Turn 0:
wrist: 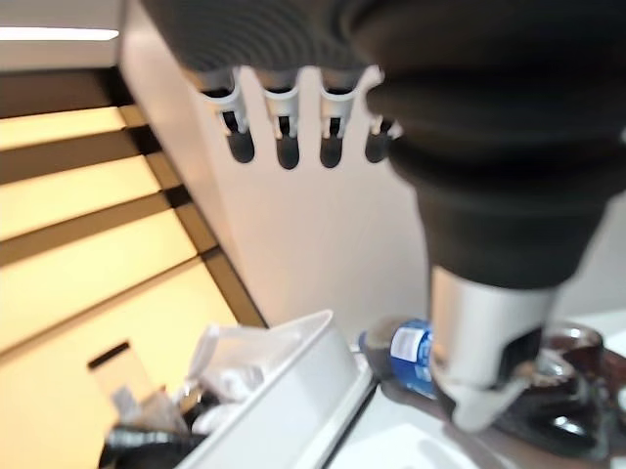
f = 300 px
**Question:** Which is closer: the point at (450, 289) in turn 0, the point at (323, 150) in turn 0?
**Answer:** point at (450, 289) in turn 0

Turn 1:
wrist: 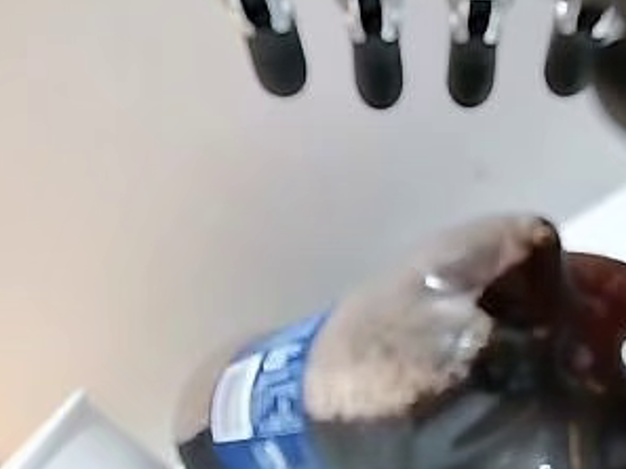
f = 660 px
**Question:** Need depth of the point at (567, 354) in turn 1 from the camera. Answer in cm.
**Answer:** 7.9

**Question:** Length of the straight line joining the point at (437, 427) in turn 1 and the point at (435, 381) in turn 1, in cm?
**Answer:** 1.0

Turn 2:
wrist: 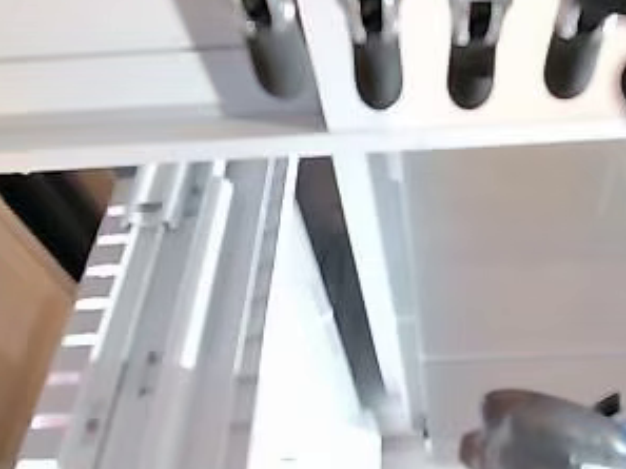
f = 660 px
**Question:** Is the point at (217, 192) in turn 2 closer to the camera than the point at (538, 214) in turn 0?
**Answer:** Nope.

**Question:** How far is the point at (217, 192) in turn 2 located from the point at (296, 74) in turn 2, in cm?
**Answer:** 38.9

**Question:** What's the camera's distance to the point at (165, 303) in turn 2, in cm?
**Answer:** 46.6

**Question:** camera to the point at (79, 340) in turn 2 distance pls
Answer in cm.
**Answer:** 46.6

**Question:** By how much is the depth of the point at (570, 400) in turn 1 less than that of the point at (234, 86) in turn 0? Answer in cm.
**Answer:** 3.0

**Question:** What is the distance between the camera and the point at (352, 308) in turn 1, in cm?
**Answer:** 14.5

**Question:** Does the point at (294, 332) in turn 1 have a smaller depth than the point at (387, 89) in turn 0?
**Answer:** Nope.

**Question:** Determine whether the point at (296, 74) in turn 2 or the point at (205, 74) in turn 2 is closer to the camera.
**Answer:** point at (296, 74) in turn 2

